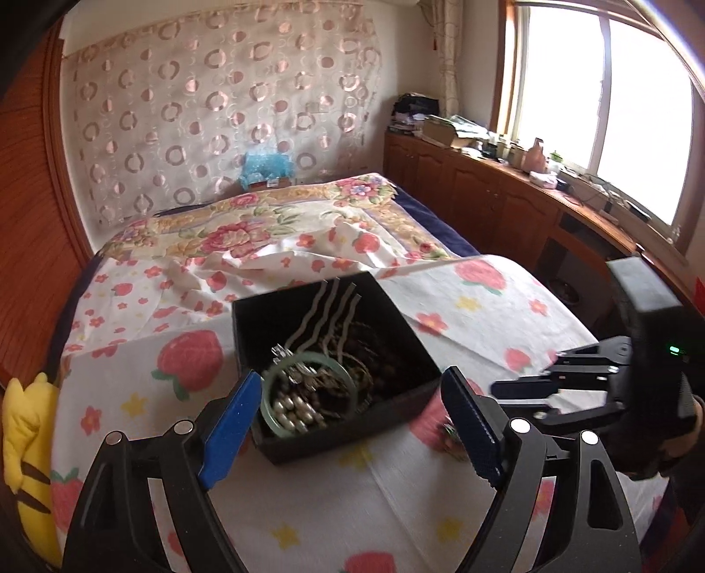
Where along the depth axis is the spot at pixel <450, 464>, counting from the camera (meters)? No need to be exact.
about 0.17m
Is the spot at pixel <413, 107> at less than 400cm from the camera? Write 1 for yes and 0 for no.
1
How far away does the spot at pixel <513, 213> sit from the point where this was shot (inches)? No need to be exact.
about 46in
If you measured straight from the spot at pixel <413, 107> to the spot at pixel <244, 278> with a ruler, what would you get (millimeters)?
about 1795mm
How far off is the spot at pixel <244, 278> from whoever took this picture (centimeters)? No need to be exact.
about 74cm
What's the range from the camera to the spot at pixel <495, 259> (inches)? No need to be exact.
about 15in
